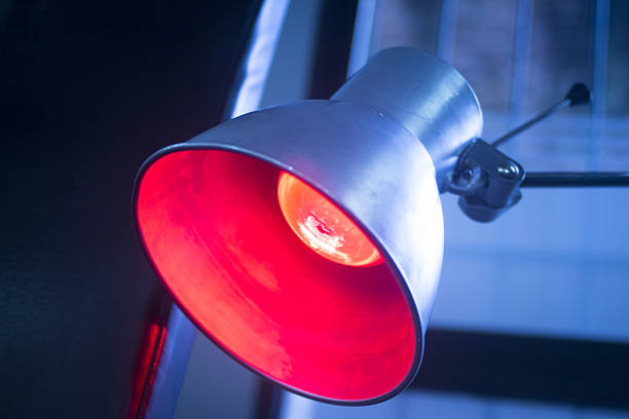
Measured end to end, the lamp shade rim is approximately 16.1 cm.
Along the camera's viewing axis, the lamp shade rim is 28.6 cm out.
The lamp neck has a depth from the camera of 41.2 cm.
